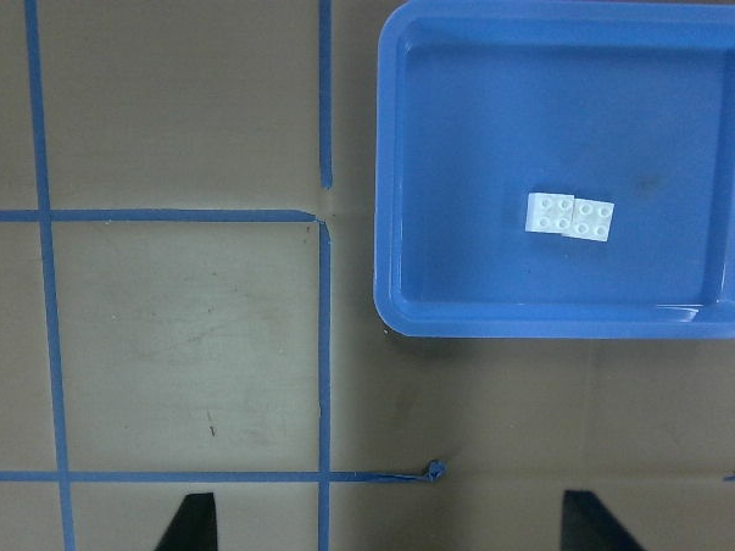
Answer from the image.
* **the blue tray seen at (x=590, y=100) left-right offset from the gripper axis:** Right: 191 millimetres.
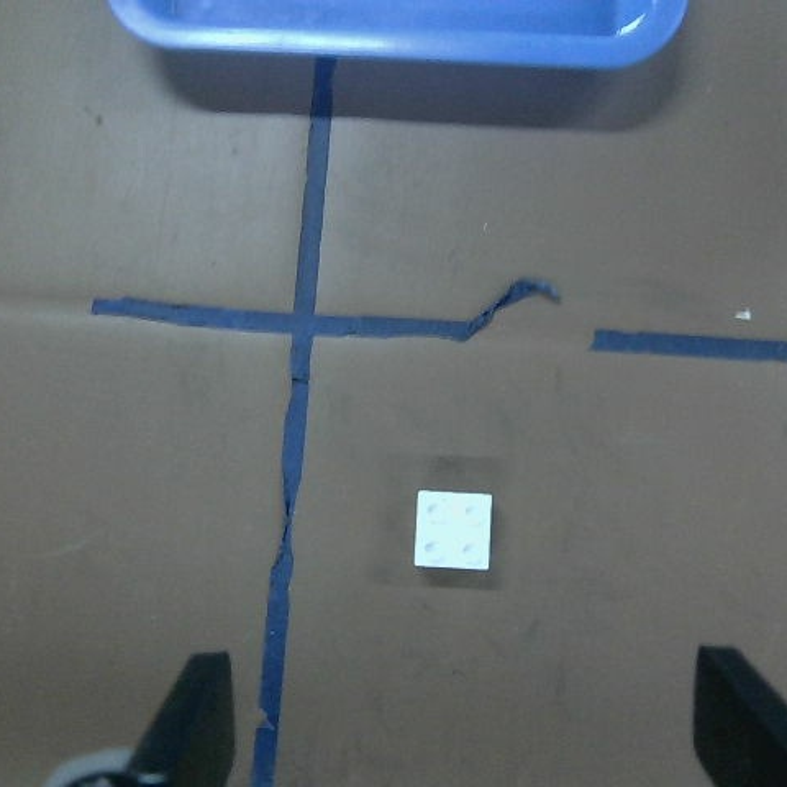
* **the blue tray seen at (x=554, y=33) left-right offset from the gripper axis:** Right: 61 millimetres.
